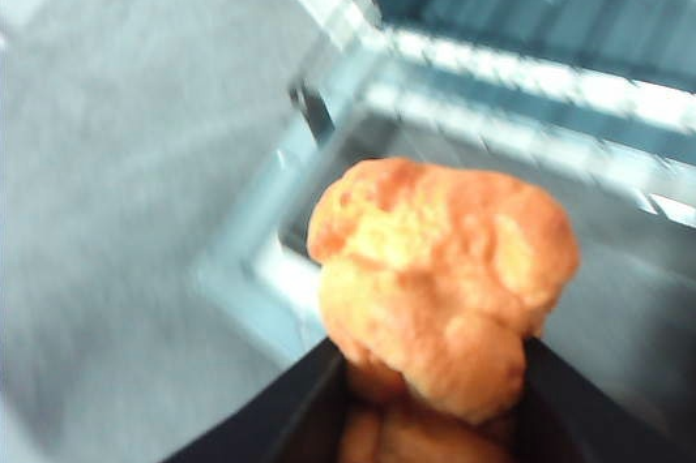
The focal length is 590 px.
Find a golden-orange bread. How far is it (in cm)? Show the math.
Location: (448, 262)
Edge pixels: (317, 260), (548, 312)
Size in the image = sqrt((548 - 317)**2 + (312 - 260)**2) = 237 px
Physical size ~ 4.2 cm
Distance = focal length * physical size / size in the image = 590 * 4.2 / 237 = 10.5 cm
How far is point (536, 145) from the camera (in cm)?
32.4
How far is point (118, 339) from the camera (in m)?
0.38
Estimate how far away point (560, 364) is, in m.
0.10
